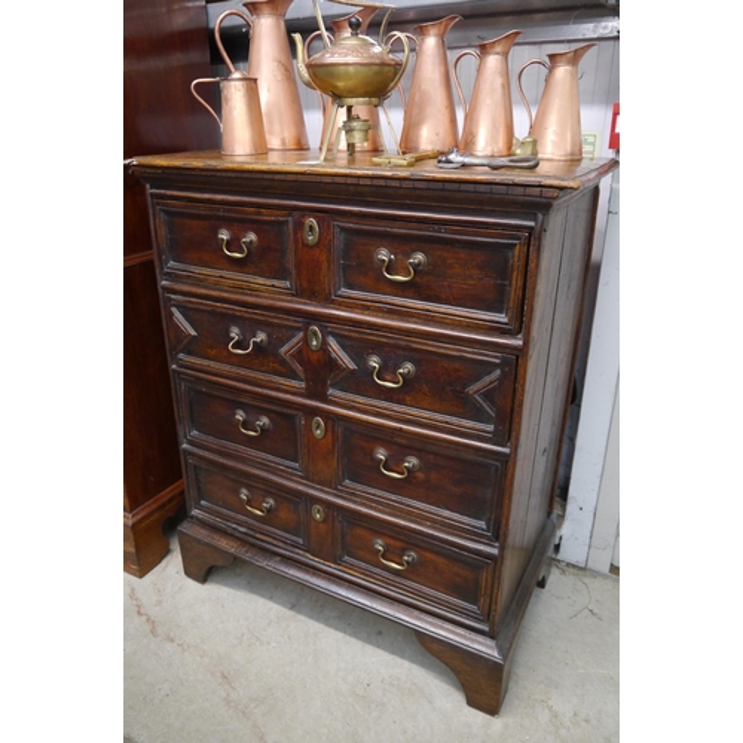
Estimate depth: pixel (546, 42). Pixel (546, 42) sits about 1.88 m away.
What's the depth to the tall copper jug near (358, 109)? 1.82 m.
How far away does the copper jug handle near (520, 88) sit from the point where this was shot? 1.77 m.
